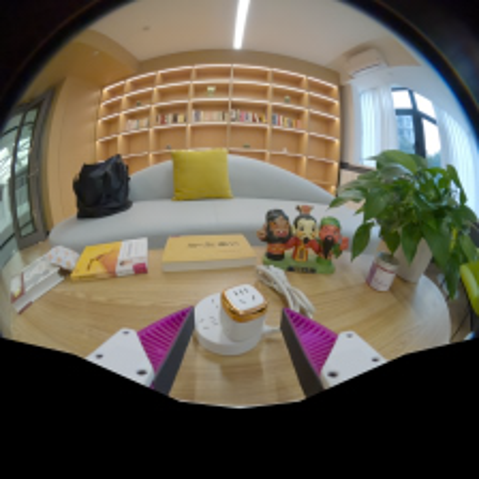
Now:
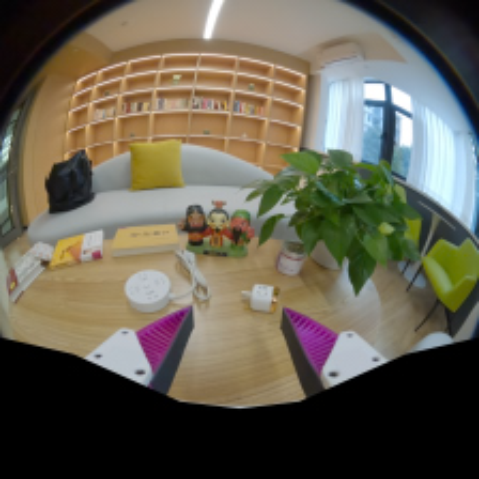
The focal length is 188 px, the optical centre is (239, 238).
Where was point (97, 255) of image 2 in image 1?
[140, 268]
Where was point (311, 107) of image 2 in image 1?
[346, 119]
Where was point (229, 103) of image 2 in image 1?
[267, 116]
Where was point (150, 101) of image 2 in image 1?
[186, 113]
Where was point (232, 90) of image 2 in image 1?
[269, 103]
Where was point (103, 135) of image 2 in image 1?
[138, 146]
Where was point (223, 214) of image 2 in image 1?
[312, 221]
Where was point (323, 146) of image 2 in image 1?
[362, 159]
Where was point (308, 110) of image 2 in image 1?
[344, 122]
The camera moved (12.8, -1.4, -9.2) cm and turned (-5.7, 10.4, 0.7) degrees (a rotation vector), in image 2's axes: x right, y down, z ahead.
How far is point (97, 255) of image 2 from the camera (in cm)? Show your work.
In image 1: (140, 268)
Lens distortion: too large to triangulate
Estimated depth ≈ 40.2 cm
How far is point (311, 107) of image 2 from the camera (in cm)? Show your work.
In image 1: (346, 119)
Lens distortion: too large to triangulate
Estimated depth ≈ 236.3 cm
